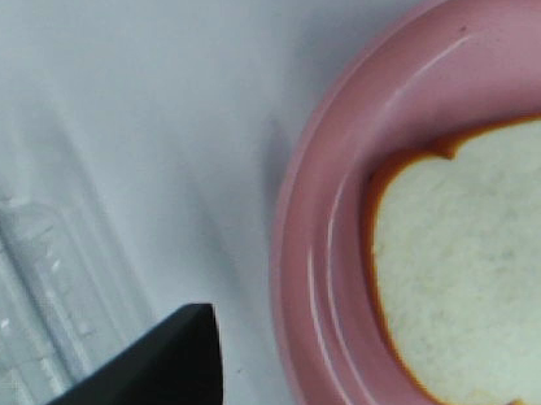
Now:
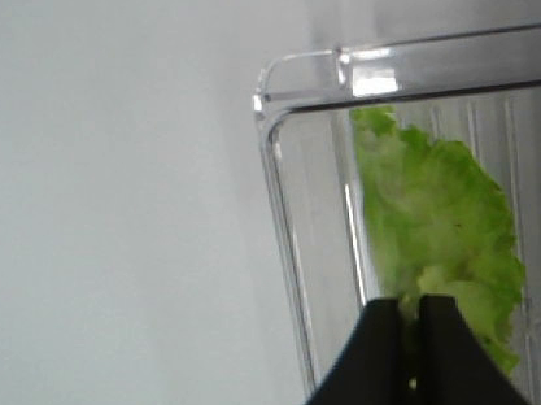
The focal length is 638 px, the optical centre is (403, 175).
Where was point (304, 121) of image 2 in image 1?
out of view
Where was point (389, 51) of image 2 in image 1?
out of view
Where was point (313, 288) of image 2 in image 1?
out of view
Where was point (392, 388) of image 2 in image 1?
on the gripper
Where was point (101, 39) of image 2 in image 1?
out of view
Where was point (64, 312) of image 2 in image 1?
out of view
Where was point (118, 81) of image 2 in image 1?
out of view
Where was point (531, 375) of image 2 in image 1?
out of view
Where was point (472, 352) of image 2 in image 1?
on the gripper
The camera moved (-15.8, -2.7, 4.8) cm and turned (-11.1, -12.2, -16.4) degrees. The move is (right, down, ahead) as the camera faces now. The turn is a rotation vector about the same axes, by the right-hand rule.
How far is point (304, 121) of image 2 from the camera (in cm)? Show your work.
Same point in image 1: out of view, so can't triangulate
Depth ≈ 19.4 cm
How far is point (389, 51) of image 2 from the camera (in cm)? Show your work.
Same point in image 1: out of view, so can't triangulate
Depth ≈ 18.7 cm
